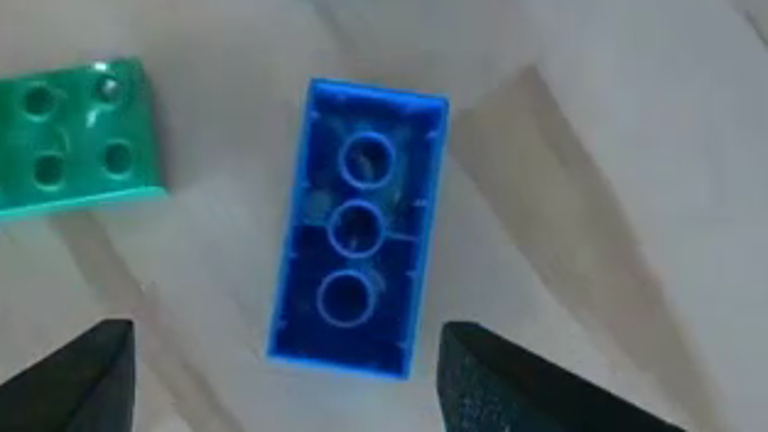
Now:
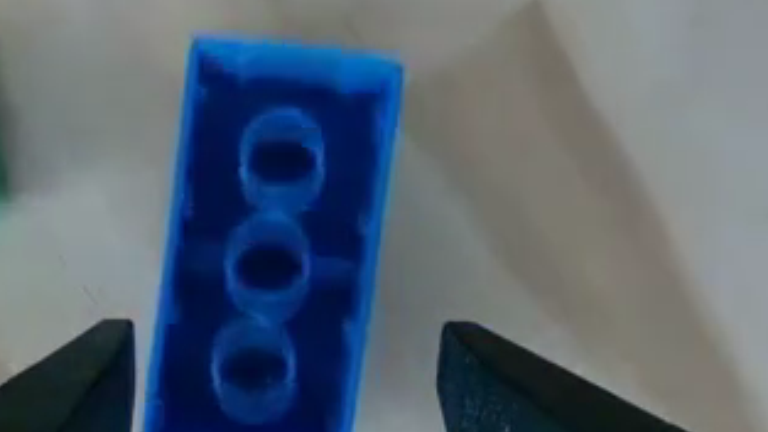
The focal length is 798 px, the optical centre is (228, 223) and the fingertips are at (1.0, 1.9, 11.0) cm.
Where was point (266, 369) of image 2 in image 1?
[354, 302]
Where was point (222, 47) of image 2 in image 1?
[328, 84]
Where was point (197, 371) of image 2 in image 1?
[308, 301]
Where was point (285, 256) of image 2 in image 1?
[369, 223]
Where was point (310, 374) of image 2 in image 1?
[385, 304]
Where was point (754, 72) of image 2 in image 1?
[687, 119]
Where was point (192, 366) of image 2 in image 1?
[309, 291]
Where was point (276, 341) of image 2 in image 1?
[362, 281]
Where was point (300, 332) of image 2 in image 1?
[378, 275]
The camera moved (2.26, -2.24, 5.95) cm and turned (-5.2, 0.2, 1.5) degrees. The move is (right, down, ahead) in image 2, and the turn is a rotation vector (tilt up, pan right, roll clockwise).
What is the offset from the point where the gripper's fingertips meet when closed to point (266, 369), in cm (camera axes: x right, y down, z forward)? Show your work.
Same point in image 1: (354, 302)
Lens distortion: small
Corrected for the turn = (354, 302) rotated by (5.2, -0.2, -1.5) degrees = (352, 226)
Shift in y = 226 − 369 = -143 px
Pixels from centre = 226 − 223 = 3 px
Depth = (focal length × move down − pixels from centre × move ahead) ÷ shift = (798 × (-2.24) − 3 × 5.95) ÷ (-143) = (-1787.52 − 17.85) ÷ (-143) = -1805.37 ÷ (-143) = 12.6 cm
Right of the camera = (x − centre x) × depth ÷ focal length = (266 − 228) × 12.6 ÷ 798 = 0.6 cm
Down from the camera = (y − centre y) × depth ÷ focal length = (369 − 223) × 12.6 ÷ 798 = 2.3 cm
Offset = (right, down, depth) − fingertips = (0.6, 2.3, 12.6) − (1.0, 1.9, 11.0) = (-0.4, 0.4, 1.6) cm
Between the fingers? maybe
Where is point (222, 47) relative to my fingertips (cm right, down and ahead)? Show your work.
Same point in image 1: (328, 84)
Lens distortion: small
Corrected for the turn = (328, 84) rotated by (5.2, -0.2, -1.5) degrees = (322, 5)
Shift in x = 322 − 222 = 100 px
Pixels from centre = 322 − 228 = 94 px
Depth = (focal length × move right − pixels from centre × move ahead) ÷ shift = (798 × 2.26 − 94 × 5.95) ÷ 100 = (1803.48 − 559.3) ÷ 100 = 1244.18 ÷ 100 = 12.4 cm
Right of the camera = (x − centre x) × depth ÷ focal length = (222 − 228) × 12.4 ÷ 798 = -0.1 cm
Down from the camera = (y − centre y) × depth ÷ focal length = (47 − 223) × 12.4 ÷ 798 = -2.7 cm
Offset = (right, down, depth) − fingertips = (-0.1, -2.7, 12.4) − (1.0, 1.9, 11.0) = (-1.1, -4.6, 1.4) cm
Between the fingers? no
